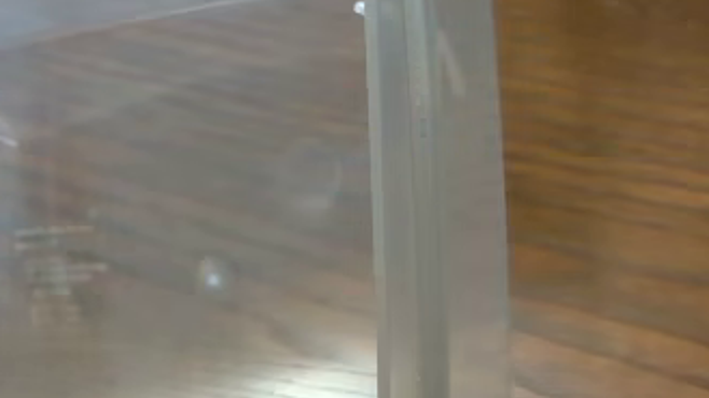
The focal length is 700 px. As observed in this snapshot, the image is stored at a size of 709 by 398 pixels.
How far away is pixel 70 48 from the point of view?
0.899 feet

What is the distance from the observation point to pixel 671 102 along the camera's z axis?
230mm

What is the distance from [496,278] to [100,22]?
17.2 cm

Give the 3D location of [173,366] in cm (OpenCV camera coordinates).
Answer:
(-7.0, 6.6, 27.2)

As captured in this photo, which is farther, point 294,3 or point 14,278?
point 14,278

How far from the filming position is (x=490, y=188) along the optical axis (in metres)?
0.24

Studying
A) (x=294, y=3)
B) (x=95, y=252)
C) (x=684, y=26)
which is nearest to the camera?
(x=684, y=26)

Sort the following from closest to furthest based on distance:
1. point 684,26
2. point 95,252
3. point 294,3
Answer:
point 684,26 < point 294,3 < point 95,252

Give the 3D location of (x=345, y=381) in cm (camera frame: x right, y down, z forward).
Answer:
(-0.3, 7.0, 26.1)

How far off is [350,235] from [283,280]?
0.03 m

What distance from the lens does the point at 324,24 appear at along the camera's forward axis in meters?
0.25

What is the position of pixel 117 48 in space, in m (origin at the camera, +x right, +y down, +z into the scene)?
(-0.086, -0.054, 0.269)

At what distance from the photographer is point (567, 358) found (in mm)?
243

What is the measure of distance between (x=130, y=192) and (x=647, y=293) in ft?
0.63

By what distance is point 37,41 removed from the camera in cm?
27.8

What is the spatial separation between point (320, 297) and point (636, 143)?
124 millimetres

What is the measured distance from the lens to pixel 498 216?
0.796 feet

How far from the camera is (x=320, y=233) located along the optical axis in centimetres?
25.5

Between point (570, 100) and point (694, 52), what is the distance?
1.68 inches

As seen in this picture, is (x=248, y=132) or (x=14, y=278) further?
(x=14, y=278)

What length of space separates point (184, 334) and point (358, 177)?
0.09 metres

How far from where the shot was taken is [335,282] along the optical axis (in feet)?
0.84

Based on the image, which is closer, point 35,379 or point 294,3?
point 294,3
